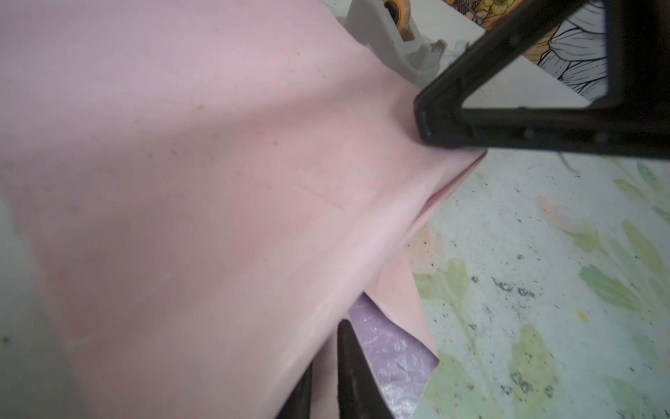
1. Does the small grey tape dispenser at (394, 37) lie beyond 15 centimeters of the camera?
Yes.
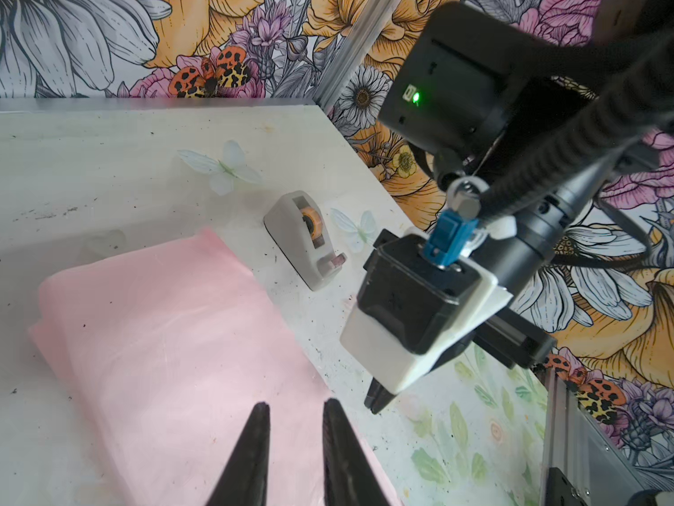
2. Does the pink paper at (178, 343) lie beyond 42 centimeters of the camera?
No.
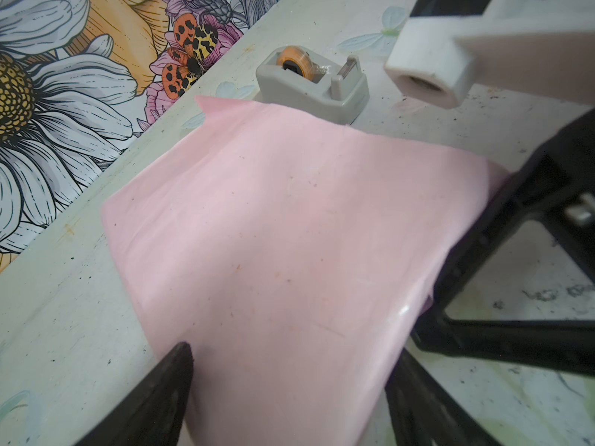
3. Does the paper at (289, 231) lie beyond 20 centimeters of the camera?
No.
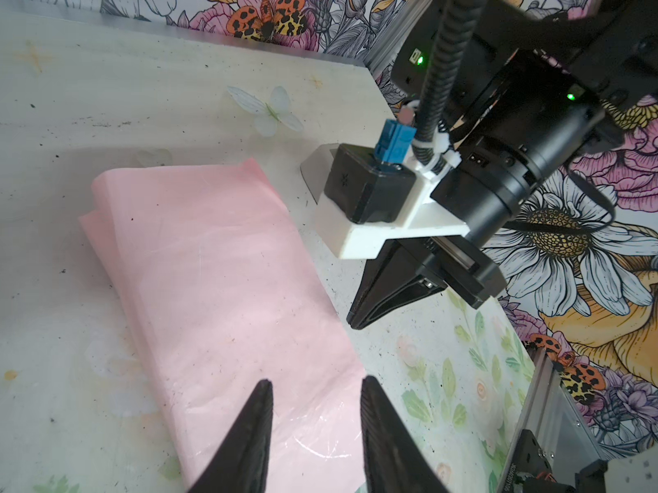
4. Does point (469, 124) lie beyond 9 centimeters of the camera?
Yes.
